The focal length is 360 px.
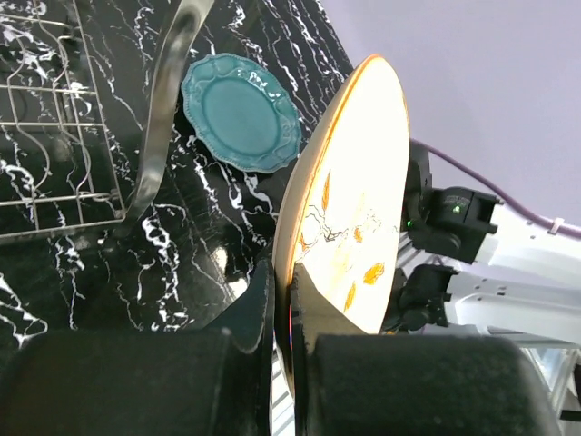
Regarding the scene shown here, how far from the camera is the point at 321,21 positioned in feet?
2.549

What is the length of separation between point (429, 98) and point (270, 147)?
0.379m

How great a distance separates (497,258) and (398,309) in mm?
188

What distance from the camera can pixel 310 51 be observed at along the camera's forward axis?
2.370ft

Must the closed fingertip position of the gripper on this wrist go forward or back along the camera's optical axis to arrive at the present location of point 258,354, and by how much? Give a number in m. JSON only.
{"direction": "back", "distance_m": 0.106}

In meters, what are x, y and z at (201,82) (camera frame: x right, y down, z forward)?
(-0.134, -0.207, 0.524)

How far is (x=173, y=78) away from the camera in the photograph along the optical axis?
0.758ft

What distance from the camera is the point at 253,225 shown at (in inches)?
20.73

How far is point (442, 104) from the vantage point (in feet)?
2.347

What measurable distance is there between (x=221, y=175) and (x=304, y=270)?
416 millimetres

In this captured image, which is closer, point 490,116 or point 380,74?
point 380,74

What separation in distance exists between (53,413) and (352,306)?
23.6 cm

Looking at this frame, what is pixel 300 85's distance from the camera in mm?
675

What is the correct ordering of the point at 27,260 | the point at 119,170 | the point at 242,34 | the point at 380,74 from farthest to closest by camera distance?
the point at 242,34, the point at 119,170, the point at 27,260, the point at 380,74

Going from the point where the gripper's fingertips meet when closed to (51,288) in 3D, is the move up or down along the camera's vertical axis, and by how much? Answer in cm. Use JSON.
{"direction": "down", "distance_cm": 5.0}

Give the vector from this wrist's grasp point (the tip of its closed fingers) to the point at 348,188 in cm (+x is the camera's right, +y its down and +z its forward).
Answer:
(3.5, -3.9, 6.0)

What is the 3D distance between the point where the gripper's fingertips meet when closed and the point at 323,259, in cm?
5.4

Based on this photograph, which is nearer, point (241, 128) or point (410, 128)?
point (241, 128)

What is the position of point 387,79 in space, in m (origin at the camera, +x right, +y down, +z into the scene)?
(0.049, -0.073, 0.182)

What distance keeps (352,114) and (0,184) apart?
14.96 inches

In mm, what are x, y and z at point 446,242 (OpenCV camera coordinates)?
(177, 24, 404)

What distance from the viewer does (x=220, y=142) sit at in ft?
1.693

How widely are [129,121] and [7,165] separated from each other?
0.477 feet

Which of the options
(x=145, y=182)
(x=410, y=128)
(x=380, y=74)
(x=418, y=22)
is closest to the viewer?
(x=380, y=74)

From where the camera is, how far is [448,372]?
0.032m

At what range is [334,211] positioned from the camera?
200 mm

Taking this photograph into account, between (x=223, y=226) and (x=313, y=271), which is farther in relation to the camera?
(x=223, y=226)
